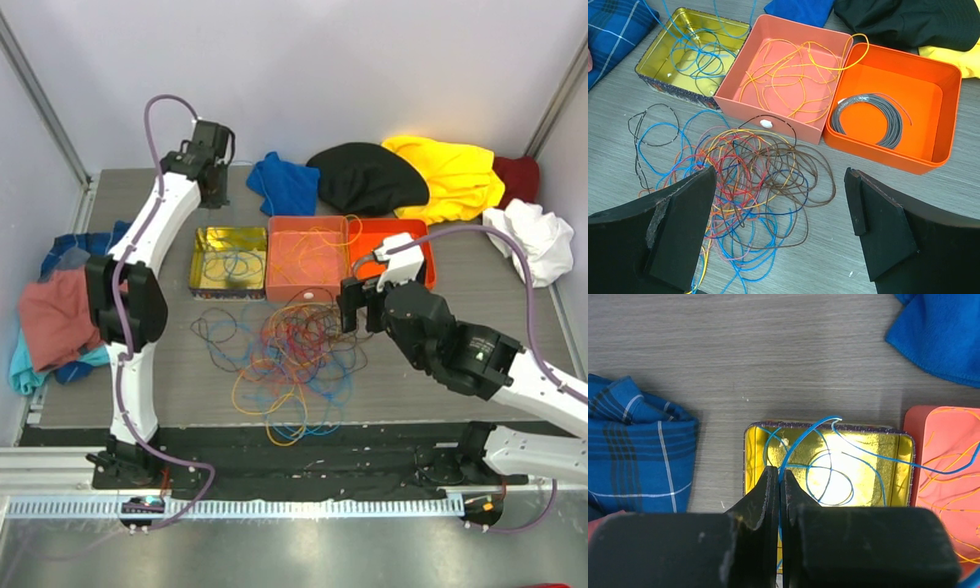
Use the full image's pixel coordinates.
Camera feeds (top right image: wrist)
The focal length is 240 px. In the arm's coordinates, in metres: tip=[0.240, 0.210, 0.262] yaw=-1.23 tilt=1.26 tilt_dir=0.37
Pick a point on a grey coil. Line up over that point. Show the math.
Grey coil: pixel (863, 119)
Going straight down, the gripper lands at: (796, 217)
Error right in the image: about 0.122 m
Error up in the image: about 0.166 m
Image right, in the arm's axes = (cos(yaw), sin(yaw)) = (cos(-1.23), sin(-1.23)) = (0.334, -0.942)
Image up, in the arm's axes = (-sin(yaw), cos(yaw)) = (0.942, 0.334)
Move = error right * image right + error up * image up = 0.122 * (0.334, -0.942) + 0.166 * (0.942, 0.334) = (0.197, -0.059) m
Target = tip + move = (0.240, 0.210) + (0.197, -0.059) = (0.437, 0.151) m
Distance to move = sqrt(0.197^2 + (-0.059)^2) = 0.206 m
Lined up to begin with (within 0.02 m)? 0.206 >= 0.02, so no
